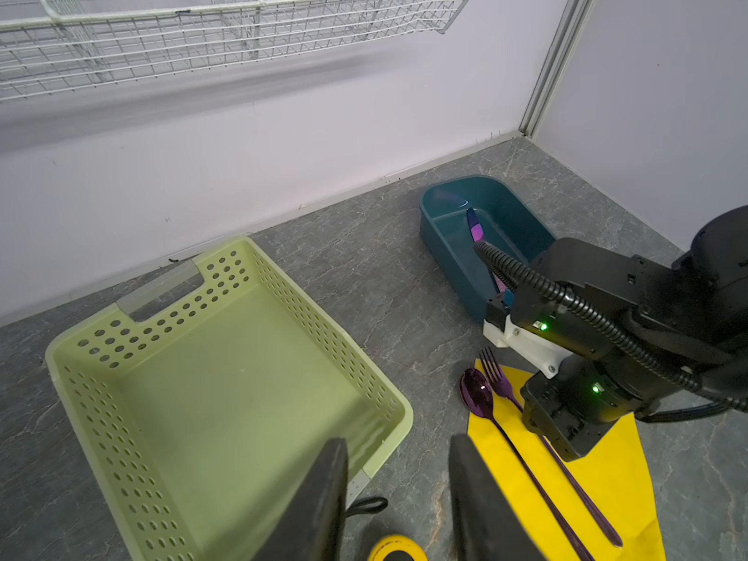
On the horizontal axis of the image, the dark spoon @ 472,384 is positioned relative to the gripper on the right.
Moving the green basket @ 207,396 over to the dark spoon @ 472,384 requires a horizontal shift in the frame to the right.
